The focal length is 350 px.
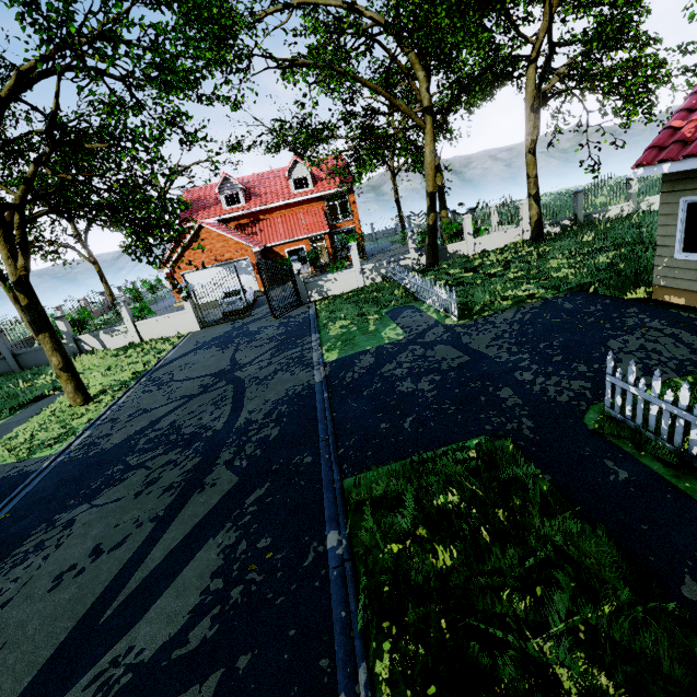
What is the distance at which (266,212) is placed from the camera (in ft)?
100

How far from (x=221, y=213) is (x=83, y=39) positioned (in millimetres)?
19862

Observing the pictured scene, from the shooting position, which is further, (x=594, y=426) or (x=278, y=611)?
(x=594, y=426)

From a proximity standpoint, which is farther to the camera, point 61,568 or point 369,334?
point 369,334

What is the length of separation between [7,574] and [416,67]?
845 inches

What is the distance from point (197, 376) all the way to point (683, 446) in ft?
40.5

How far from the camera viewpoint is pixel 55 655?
4.11 meters

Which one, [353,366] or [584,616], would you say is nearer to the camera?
[584,616]

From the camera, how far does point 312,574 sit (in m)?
4.37

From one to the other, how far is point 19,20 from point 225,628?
31.7ft

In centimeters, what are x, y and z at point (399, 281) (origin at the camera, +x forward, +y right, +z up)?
(1746, 256, 333)

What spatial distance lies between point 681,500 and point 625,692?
2.38 m

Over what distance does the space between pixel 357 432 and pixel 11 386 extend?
1642 cm

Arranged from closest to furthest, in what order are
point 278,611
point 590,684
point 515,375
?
point 590,684
point 278,611
point 515,375

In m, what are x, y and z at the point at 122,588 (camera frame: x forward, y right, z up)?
(4.78, -3.10, -3.28)

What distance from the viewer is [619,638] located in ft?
9.94

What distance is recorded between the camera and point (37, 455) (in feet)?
30.2

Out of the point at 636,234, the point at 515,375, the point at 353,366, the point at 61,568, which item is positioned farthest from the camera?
the point at 636,234

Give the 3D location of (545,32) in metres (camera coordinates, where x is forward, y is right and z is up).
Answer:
(14.63, 8.21, 13.19)

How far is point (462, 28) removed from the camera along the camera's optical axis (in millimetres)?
12373

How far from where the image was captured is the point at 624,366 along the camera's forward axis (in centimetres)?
669

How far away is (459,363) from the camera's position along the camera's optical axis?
8.48 meters

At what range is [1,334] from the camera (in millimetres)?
18545
